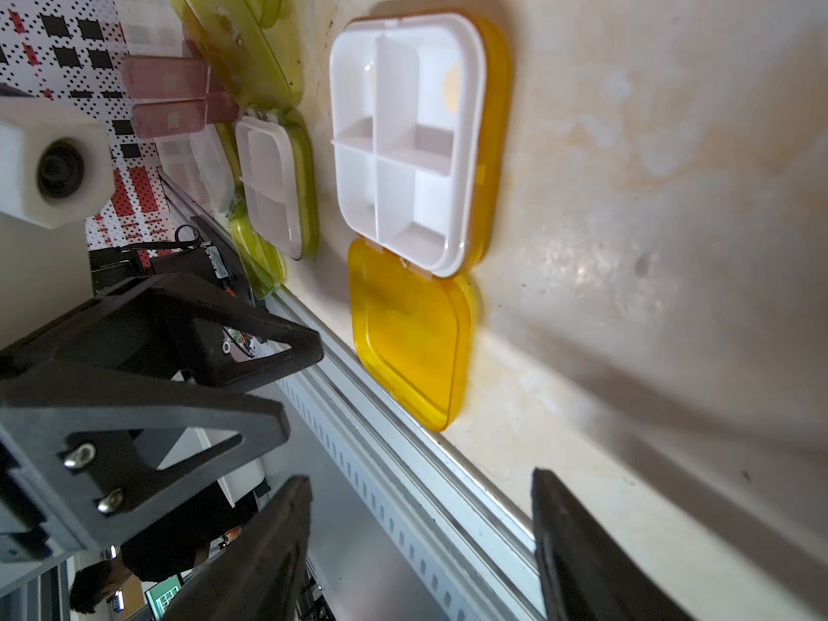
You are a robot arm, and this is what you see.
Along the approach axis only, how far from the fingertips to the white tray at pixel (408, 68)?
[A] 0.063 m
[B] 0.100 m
[A] 0.063 m
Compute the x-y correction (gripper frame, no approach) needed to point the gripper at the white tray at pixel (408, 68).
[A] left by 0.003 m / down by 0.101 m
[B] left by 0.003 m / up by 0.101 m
[B] left by 0.003 m / up by 0.101 m
